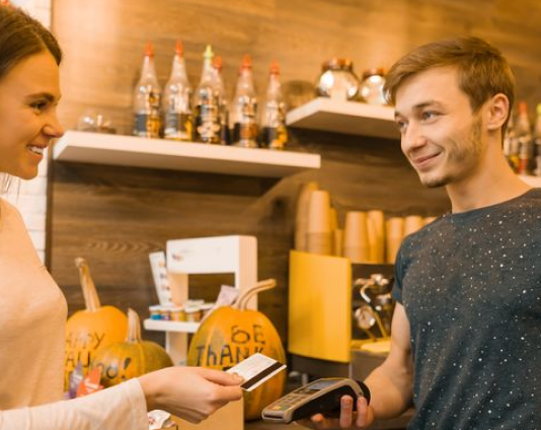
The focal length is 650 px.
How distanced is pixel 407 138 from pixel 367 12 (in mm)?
1487

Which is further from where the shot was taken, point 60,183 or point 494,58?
point 60,183

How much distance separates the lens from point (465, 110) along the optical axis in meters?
1.38

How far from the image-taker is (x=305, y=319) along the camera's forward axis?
221cm

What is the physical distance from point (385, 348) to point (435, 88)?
0.89 metres

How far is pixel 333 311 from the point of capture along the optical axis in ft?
6.89

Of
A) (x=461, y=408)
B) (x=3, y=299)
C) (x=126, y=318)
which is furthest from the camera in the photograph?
(x=126, y=318)

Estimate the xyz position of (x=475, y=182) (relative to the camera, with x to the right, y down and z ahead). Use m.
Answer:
(0.43, -0.07, 1.39)

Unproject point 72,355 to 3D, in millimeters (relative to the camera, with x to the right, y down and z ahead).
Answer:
(-526, 373, 1687)

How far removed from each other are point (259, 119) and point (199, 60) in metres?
0.31

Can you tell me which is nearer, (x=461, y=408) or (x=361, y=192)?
(x=461, y=408)

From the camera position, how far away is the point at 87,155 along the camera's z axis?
2.03 metres

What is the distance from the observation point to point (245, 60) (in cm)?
231

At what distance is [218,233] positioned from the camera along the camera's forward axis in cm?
233

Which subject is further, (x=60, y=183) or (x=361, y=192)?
(x=361, y=192)

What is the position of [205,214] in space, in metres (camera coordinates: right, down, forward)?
(-0.23, 0.00, 2.32)

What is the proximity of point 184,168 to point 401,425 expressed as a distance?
110 cm

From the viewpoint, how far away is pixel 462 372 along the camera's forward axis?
1259 mm

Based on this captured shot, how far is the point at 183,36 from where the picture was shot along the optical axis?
236 centimetres

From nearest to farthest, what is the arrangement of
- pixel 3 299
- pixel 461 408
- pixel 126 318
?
pixel 3 299
pixel 461 408
pixel 126 318

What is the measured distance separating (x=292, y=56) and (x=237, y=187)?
578 millimetres

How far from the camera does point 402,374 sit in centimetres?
150

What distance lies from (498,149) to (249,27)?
1338 mm
